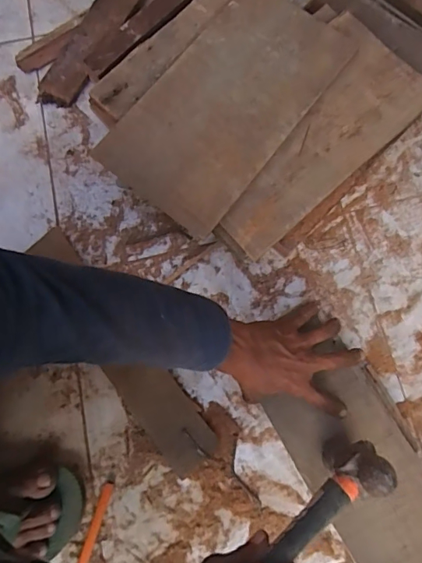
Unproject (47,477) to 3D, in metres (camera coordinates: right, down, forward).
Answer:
(-0.187, 0.220, 0.556)

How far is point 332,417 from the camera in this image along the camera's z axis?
0.551 metres

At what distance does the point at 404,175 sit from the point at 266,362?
14.11 inches

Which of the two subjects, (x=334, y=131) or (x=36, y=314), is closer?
(x=36, y=314)

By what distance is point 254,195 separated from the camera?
55.3cm

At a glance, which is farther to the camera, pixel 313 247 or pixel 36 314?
pixel 313 247

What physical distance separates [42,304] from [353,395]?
1.314 feet

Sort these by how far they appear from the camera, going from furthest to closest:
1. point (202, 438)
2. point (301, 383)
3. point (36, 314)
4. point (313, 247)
point (313, 247), point (202, 438), point (301, 383), point (36, 314)

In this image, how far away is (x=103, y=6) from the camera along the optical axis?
0.629 metres

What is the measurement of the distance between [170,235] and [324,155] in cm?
23.6

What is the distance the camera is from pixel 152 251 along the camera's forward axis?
2.015ft

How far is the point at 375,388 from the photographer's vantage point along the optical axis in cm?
56.1

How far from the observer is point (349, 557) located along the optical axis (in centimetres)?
56.4

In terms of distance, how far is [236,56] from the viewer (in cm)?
55.0

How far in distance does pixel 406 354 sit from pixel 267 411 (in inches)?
7.77

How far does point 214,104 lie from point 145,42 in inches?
5.80

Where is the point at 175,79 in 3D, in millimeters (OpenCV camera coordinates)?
(-47, -270, 547)

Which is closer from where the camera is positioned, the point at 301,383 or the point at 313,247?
the point at 301,383

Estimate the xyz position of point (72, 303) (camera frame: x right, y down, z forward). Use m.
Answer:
(-0.093, 0.012, 0.303)

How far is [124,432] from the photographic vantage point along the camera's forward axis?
22.93 inches

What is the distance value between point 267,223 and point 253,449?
0.913 feet

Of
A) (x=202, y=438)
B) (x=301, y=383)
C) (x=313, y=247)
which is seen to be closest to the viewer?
(x=301, y=383)

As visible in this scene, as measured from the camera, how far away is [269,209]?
21.63 inches
